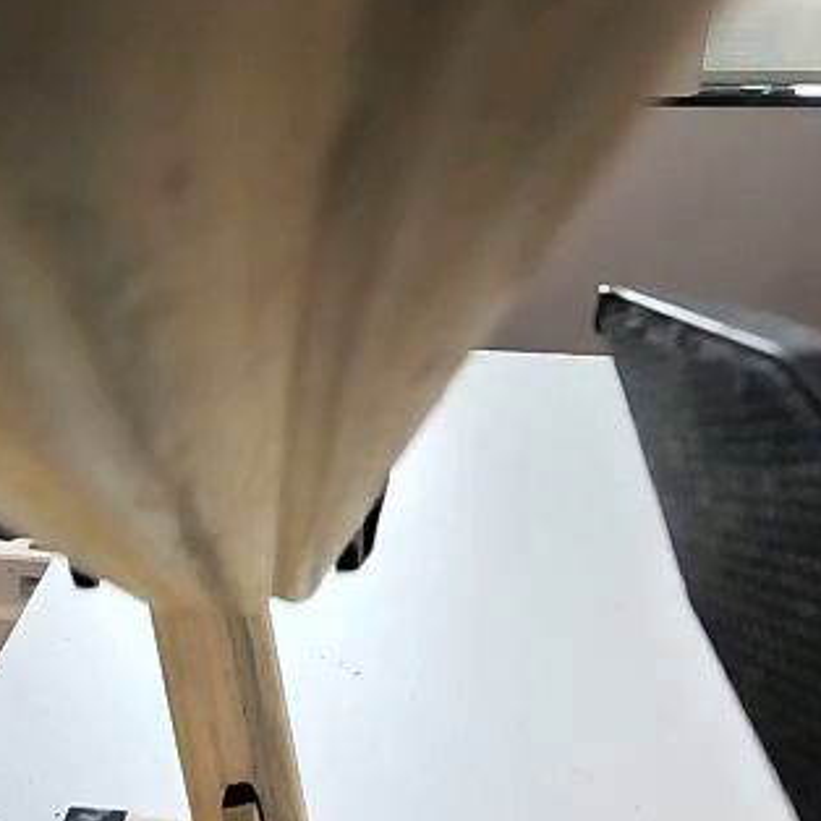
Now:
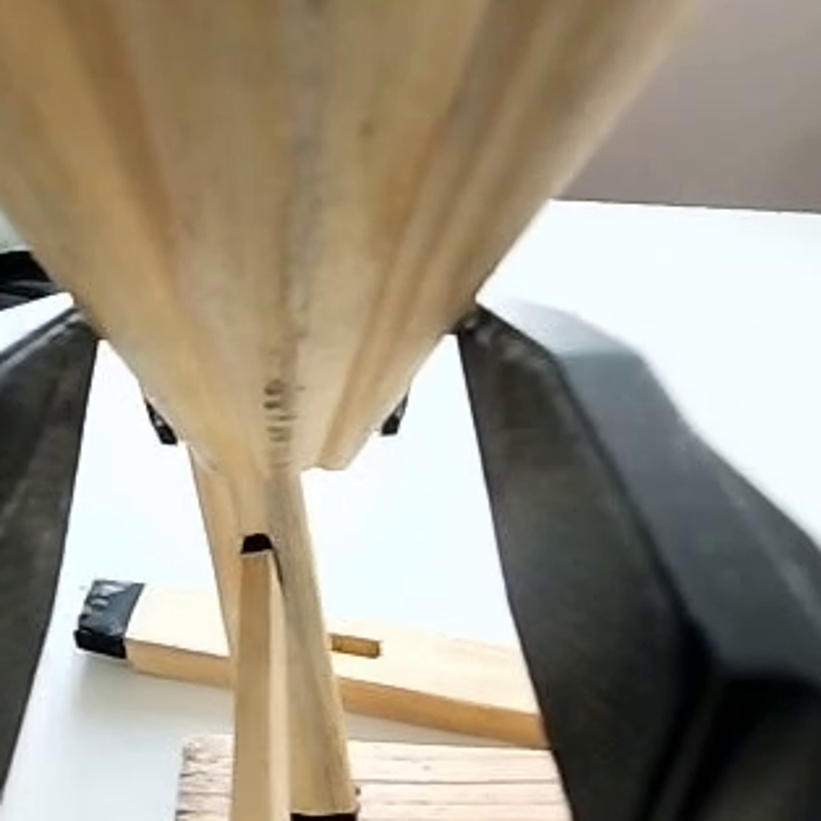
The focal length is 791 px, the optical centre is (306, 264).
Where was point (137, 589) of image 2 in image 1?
[117, 818]
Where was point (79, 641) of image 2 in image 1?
out of view
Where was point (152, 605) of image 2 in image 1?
out of view
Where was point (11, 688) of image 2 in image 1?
on the gripper
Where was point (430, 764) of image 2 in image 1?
out of view
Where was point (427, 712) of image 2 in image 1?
out of view
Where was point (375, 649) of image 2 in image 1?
out of view
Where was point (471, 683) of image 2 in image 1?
out of view
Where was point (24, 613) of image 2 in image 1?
on the gripper
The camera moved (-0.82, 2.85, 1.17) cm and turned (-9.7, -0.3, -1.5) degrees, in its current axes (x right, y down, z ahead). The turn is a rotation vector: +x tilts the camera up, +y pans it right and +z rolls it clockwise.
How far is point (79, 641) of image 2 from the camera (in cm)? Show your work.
Same point in image 1: out of view, so can't triangulate
Estimated depth ~ 36.1 cm
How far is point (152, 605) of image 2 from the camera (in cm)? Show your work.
Same point in image 1: out of view, so can't triangulate
Estimated depth ~ 37.4 cm
